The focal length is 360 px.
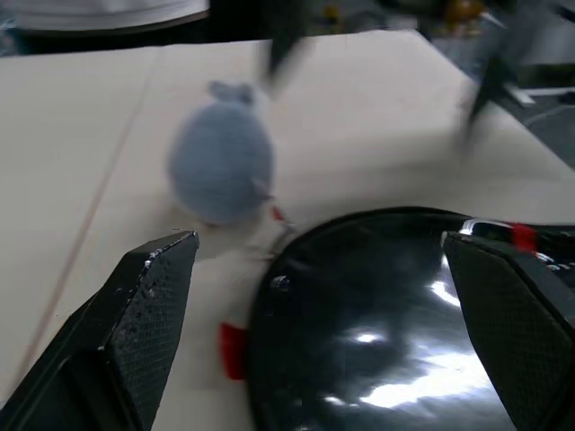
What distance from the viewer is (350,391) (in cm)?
15.8

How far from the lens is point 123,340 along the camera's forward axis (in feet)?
0.198

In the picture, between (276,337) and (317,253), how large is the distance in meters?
0.057

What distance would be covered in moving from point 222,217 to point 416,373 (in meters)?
0.143

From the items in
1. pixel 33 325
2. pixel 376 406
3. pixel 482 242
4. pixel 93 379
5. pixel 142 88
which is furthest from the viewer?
pixel 142 88

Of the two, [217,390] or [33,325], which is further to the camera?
[33,325]

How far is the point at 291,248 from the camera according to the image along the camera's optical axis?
0.211m

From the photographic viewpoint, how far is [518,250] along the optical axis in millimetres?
78

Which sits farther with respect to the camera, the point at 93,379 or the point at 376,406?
the point at 376,406

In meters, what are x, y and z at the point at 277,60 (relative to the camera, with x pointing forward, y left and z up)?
(0.151, 0.004, 0.067)

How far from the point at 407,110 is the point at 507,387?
0.340 meters

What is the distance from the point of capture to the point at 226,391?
163mm

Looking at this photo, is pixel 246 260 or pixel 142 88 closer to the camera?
pixel 246 260

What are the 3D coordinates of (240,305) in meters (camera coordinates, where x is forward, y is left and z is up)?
(0.201, 0.026, -0.050)

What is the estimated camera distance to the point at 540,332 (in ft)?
0.206

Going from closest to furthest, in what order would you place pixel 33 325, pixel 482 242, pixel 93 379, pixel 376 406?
pixel 93 379 → pixel 482 242 → pixel 376 406 → pixel 33 325

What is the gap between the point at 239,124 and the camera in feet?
0.697

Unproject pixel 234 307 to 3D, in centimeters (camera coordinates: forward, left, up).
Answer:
(19.9, 3.0, -5.1)

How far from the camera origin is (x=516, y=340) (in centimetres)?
6.9

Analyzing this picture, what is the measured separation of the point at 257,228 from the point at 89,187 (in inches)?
5.96

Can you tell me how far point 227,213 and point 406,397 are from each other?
14.4cm

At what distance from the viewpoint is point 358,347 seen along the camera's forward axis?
173 millimetres

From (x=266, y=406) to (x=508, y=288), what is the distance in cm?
11.7
